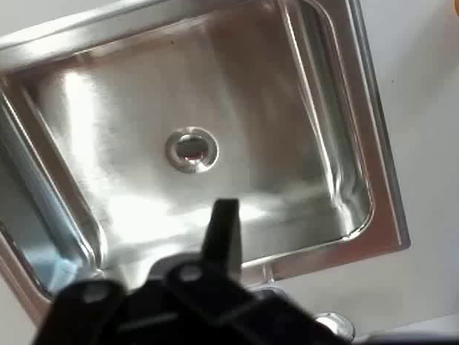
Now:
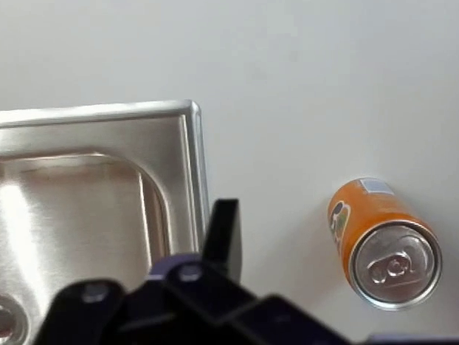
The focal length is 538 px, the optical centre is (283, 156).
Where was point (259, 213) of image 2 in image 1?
[400, 14]
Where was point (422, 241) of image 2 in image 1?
out of view
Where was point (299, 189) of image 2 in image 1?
out of view
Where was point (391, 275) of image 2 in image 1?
out of view
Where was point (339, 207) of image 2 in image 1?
out of view
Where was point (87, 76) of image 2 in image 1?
out of view
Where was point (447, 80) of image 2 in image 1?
out of view
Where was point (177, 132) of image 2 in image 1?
out of view
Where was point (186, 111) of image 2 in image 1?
out of view
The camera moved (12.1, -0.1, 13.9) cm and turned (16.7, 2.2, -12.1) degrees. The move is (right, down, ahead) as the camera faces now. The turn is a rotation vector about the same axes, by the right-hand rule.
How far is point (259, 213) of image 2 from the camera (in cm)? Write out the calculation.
Match in image 1: (400, 14)
Lens distortion: small
Without the rotation = (400, 14) rotated by (-16.7, -2.2, 12.1) degrees = (386, 198)
Parallax in x = 386 - 259 = 127 px
Pixels from centre = 386 - 283 = 103 px
Depth = (focal length × move right - pixels from centre × move ahead) / parallax = (538 × 12.1 - 103 × 13.9) / 127 = (6509.8 - 1431.7) / 127 = 5078.1 / 127 = 40.0 cm
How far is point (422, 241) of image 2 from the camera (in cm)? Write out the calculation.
Match in image 1: out of view, so can't triangulate
Depth by eye ≈ 30.4 cm
